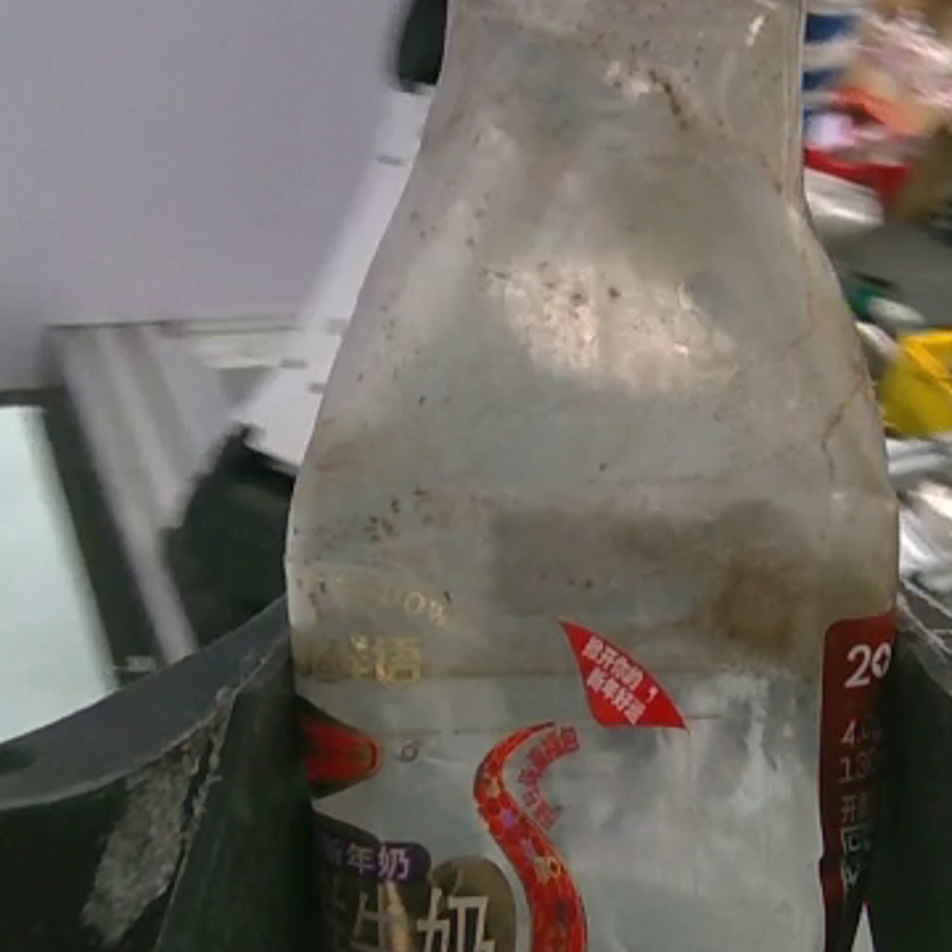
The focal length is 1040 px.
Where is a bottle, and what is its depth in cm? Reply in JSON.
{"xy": [596, 527], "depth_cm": 9.7}
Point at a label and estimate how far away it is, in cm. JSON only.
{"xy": [860, 641], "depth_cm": 10.8}
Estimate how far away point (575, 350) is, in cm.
9.9
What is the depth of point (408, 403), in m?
0.101
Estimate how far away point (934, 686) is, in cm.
9.7
